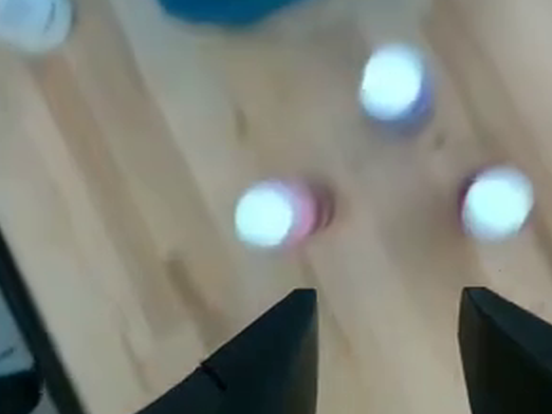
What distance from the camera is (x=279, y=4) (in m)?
0.366

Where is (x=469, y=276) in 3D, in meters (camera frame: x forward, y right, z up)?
(0.350, 0.113, -0.040)

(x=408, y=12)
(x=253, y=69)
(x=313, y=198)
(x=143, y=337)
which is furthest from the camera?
(x=143, y=337)

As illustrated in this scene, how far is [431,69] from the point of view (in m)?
0.352

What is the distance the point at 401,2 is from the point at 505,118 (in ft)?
0.298

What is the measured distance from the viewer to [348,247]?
37.0 centimetres

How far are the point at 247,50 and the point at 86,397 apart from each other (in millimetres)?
250

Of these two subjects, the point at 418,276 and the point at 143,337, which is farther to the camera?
the point at 143,337

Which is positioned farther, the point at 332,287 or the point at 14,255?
the point at 14,255

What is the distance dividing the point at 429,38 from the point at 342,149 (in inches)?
3.21

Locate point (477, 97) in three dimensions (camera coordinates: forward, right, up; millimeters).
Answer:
(346, 116, 63)

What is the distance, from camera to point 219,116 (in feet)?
1.278

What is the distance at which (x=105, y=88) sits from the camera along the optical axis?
41.0cm

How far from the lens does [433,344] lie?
35.7 cm

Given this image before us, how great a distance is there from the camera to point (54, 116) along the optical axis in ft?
1.381

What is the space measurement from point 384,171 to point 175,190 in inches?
5.22

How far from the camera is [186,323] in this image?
401 millimetres

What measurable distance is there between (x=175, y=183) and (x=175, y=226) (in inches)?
1.09

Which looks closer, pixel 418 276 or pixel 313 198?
pixel 313 198

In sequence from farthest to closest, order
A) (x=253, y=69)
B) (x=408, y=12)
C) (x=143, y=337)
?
(x=143, y=337)
(x=253, y=69)
(x=408, y=12)

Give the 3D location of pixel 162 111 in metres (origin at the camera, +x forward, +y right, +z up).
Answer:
(0.400, -0.070, 0.060)

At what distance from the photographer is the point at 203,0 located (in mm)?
372

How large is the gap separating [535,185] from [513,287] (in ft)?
0.198
